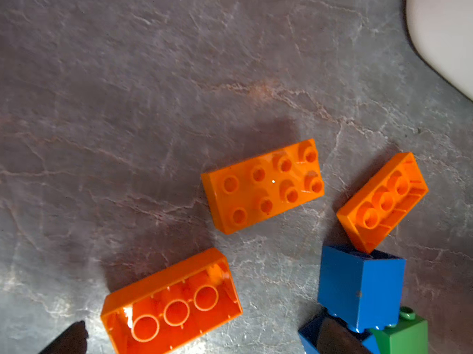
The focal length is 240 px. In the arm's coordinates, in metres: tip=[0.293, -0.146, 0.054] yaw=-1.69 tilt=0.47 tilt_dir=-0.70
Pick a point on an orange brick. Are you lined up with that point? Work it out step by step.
Orange brick: at (176, 304)
Spot straight below the gripper: (186, 302)
Error right in the image ≈ -0.005 m
Error up in the image ≈ -0.002 m
Image right, in the arm's axes = (cos(yaw), sin(yaw)) = (cos(-1.69), sin(-1.69)) = (-0.119, -0.993)
Image up, in the arm's axes = (-sin(yaw), cos(yaw)) = (0.993, -0.119)
Move = error right · image right + error up · image up = -0.005 · (-0.119, -0.993) + (-0.002) · (0.993, -0.119) = (-0.001, 0.005) m
Goal = tip + move = (0.293, -0.146) + (-0.001, 0.005) = (0.292, -0.141) m
Length of the move = √((-0.001)² + 0.005²) = 0.005 m
Lined up (within 0.02 m)? 0.005 < 0.02, so yes
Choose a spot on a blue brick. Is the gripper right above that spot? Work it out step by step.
Blue brick: at (360, 278)
Spot straight below the gripper: (186, 302)
Error right in the image ≈ 0.100 m
Error up in the image ≈ 0.005 m
Image right, in the arm's axes = (cos(yaw), sin(yaw)) = (cos(-1.69), sin(-1.69)) = (-0.119, -0.993)
Image up, in the arm's axes = (-sin(yaw), cos(yaw)) = (0.993, -0.119)
Move = error right · image right + error up · image up = 0.100 · (-0.119, -0.993) + 0.005 · (0.993, -0.119) = (-0.007, -0.100) m
Goal = tip + move = (0.293, -0.146) + (-0.007, -0.100) = (0.286, -0.246) m
Length of the move = √((-0.007)² + (-0.100)²) = 0.100 m
Lined up (within 0.02 m)? 0.100 ≥ 0.02, so no
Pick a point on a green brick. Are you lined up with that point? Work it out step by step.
Green brick: at (402, 341)
Spot straight below the gripper: (186, 302)
Error right in the image ≈ 0.134 m
Error up in the image ≈ -0.036 m
Image right, in the arm's axes = (cos(yaw), sin(yaw)) = (cos(-1.69), sin(-1.69)) = (-0.119, -0.993)
Image up, in the arm's axes = (-sin(yaw), cos(yaw)) = (0.993, -0.119)
Move = error right · image right + error up · image up = 0.134 · (-0.119, -0.993) + (-0.036) · (0.993, -0.119) = (-0.052, -0.129) m
Goal = tip + move = (0.293, -0.146) + (-0.052, -0.129) = (0.241, -0.275) m
Length of the move = √((-0.052)² + (-0.129)²) = 0.139 m
Lined up (within 0.02 m)? 0.139 ≥ 0.02, so no
